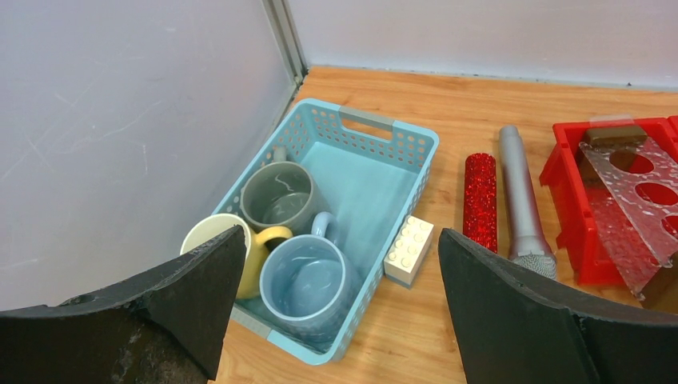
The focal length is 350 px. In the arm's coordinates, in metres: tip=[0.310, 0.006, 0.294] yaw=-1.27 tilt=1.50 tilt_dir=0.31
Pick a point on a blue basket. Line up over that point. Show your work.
Blue basket: at (368, 170)
Going straight down, the gripper lands at: (384, 357)
Offset right in the image ~ -0.008 m
Offset up in the image ~ 0.253 m
Image right, in the arm's axes = (cos(yaw), sin(yaw)) = (cos(-1.27), sin(-1.27)) = (0.296, -0.955)
Image up, in the arm's axes = (-sin(yaw), cos(yaw)) = (0.955, 0.296)
Move = offset right * image right + offset up * image up = -0.008 * (0.296, -0.955) + 0.253 * (0.955, 0.296) = (0.239, 0.083) m
Goal = tip + move = (0.310, 0.006) + (0.239, 0.083) = (0.549, 0.089) m
Distance to move = sqrt(0.239**2 + 0.083**2) = 0.253 m
Lined up before moving (within 0.02 m)? 0.253 >= 0.02, so no
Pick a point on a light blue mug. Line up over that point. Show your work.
Light blue mug: at (309, 279)
Going straight down, the gripper lands at: (384, 357)
Offset right in the image ~ -0.087 m
Offset up in the image ~ 0.089 m
Image right, in the arm's axes = (cos(yaw), sin(yaw)) = (cos(-1.27), sin(-1.27)) = (0.296, -0.955)
Image up, in the arm's axes = (-sin(yaw), cos(yaw)) = (0.955, 0.296)
Move = offset right * image right + offset up * image up = -0.087 * (0.296, -0.955) + 0.089 * (0.955, 0.296) = (0.059, 0.109) m
Goal = tip + move = (0.310, 0.006) + (0.059, 0.109) = (0.369, 0.115) m
Distance to move = sqrt(0.059**2 + 0.109**2) = 0.124 m
Lined up before moving (within 0.02 m)? 0.124 >= 0.02, so no
